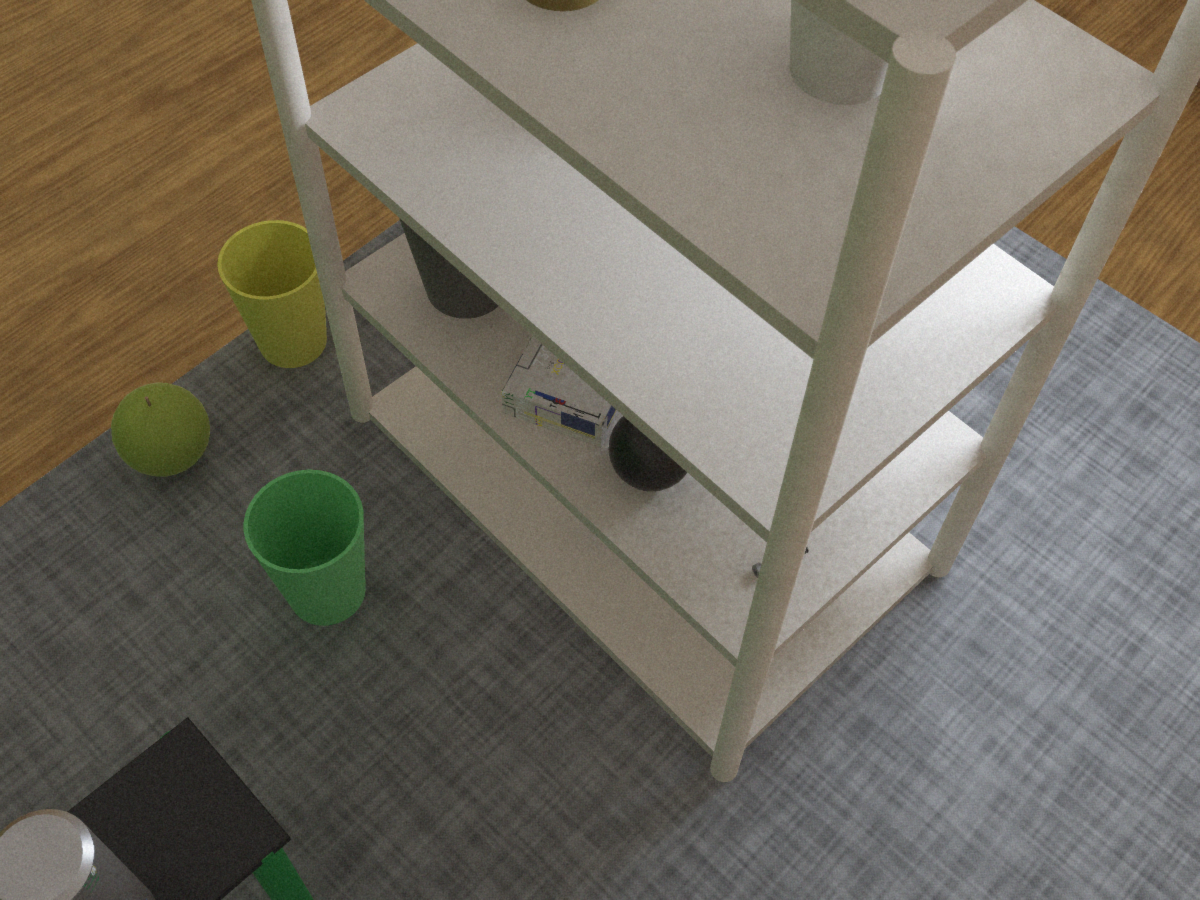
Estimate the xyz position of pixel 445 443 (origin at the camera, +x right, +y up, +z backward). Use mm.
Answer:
(-127, 5, -1117)

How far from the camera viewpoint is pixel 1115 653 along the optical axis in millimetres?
1040

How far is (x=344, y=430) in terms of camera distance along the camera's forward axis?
1.137m

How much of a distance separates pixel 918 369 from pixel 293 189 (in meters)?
1.521

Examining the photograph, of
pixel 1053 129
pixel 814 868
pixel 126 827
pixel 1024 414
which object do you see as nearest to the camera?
pixel 1053 129

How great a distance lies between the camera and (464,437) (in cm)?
112.1

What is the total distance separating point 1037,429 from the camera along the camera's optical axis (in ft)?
3.774

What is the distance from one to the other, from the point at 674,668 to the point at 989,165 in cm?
50.2

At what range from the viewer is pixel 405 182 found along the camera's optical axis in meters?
0.834

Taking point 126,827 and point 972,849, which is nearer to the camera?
point 126,827

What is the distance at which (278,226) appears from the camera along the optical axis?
111.8 cm

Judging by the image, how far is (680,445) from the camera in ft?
2.408

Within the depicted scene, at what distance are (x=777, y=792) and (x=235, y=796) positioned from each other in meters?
0.383

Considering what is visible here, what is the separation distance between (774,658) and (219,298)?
1.233 meters

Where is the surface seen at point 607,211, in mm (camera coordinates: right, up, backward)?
(5, 145, -824)

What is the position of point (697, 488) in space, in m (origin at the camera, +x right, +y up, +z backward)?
(0.065, -0.026, -0.909)

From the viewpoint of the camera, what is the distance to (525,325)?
78.6 cm

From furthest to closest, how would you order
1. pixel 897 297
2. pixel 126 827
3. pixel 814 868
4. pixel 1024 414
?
1. pixel 814 868
2. pixel 1024 414
3. pixel 126 827
4. pixel 897 297

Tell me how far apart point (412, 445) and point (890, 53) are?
2.396ft

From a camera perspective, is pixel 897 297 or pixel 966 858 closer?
pixel 897 297

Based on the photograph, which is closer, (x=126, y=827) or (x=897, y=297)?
(x=897, y=297)

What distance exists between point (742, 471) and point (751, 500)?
1.8 cm

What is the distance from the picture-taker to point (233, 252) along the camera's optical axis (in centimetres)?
111.1
